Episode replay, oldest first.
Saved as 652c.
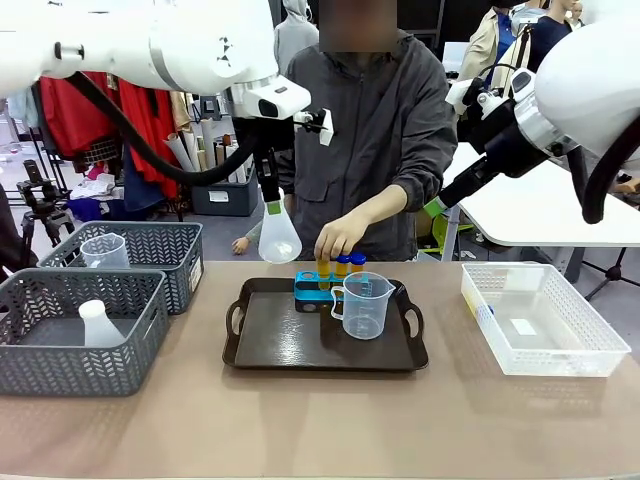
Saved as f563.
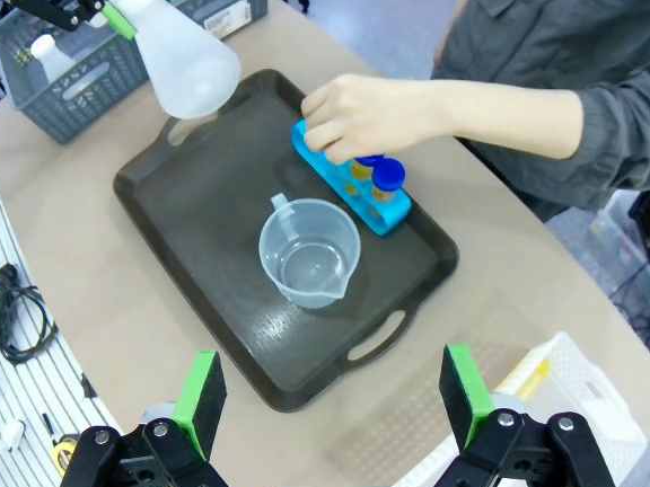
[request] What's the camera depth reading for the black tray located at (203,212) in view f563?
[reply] Approximately 515 mm.
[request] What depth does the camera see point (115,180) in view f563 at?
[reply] Approximately 502 mm.
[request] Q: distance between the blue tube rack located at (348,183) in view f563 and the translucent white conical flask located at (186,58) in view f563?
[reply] Approximately 245 mm.
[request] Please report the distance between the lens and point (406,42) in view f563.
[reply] Approximately 1761 mm.
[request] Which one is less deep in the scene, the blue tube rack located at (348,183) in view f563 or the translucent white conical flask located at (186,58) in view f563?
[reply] The translucent white conical flask.
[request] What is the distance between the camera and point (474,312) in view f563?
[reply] Approximately 477 mm.
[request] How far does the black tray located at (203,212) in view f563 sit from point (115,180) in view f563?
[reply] Approximately 135 mm.
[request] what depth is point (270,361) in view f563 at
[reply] Approximately 459 mm.
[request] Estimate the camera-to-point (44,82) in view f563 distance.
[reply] Approximately 596 mm.
